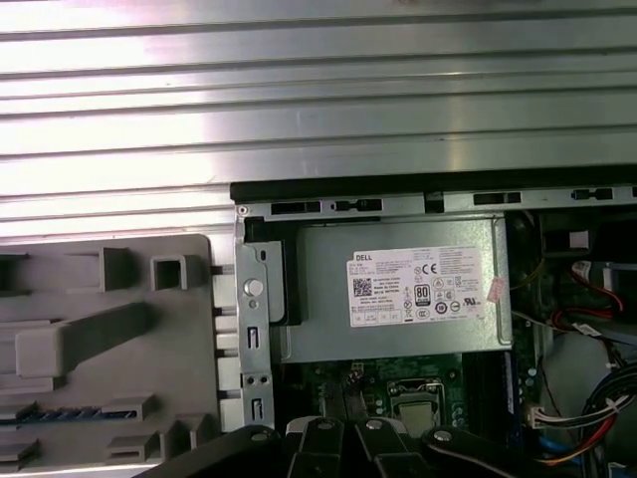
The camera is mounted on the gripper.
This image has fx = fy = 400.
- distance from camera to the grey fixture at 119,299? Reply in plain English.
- Measured from the camera, the grey fixture at 119,299 is 370 mm away.
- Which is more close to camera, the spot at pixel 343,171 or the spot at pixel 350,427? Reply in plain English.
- Of the spot at pixel 343,171 and the spot at pixel 350,427, nearest the camera position is the spot at pixel 350,427.
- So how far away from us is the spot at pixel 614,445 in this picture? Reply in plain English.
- The distance between the lens and the spot at pixel 614,445 is 379 mm.
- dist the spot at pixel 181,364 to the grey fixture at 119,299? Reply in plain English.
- A string stretched from the spot at pixel 181,364 to the grey fixture at 119,299 would measure 85 mm.
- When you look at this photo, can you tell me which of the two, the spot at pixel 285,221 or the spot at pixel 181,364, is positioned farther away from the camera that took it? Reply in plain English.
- Measured from the camera, the farther of the spot at pixel 285,221 and the spot at pixel 181,364 is the spot at pixel 181,364.
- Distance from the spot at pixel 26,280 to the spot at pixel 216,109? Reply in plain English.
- The spot at pixel 216,109 and the spot at pixel 26,280 sit about 243 mm from each other.
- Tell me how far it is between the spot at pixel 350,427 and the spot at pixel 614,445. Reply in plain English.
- Between the spot at pixel 350,427 and the spot at pixel 614,445, the distance is 408 mm.
